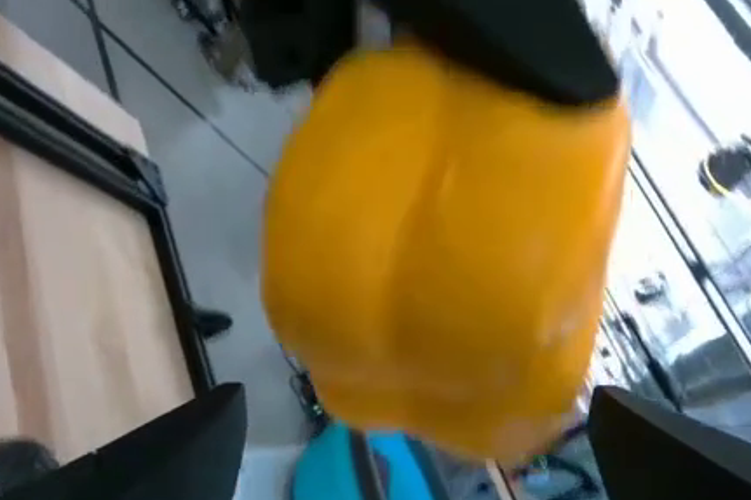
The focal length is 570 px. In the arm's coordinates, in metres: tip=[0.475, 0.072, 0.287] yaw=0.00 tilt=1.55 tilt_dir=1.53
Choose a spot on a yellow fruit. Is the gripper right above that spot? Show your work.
Yellow fruit: pixel (445, 256)
Going straight down, the gripper lands at: (423, 409)
Gap right in the picture ≈ -0.025 m (as if seen from straight overhead; perspective puts the point's pixel right of the landing spot)
Gap up in the picture ≈ -0.001 m
Picture right, in the arm's axes = (cos(yaw), sin(yaw)) = (cos(0.00), sin(0.00)) = (1.000, 0.000)
Picture up, in the arm's axes = (-sin(yaw), cos(yaw)) = (0.000, 1.000)
Move = gap right × picture right + gap up × picture up = -0.025 × (1.000, 0.000) + (-0.001) × (0.000, 1.000) = (-0.025, -0.001) m
Target = tip + move = (0.475, 0.072) + (-0.025, -0.001) = (0.450, 0.071) m
Length of the move = √((-0.025)² + (-0.001)²) = 0.025 m
Lined up (within 0.02 m)? 0.025 ≥ 0.02, so no
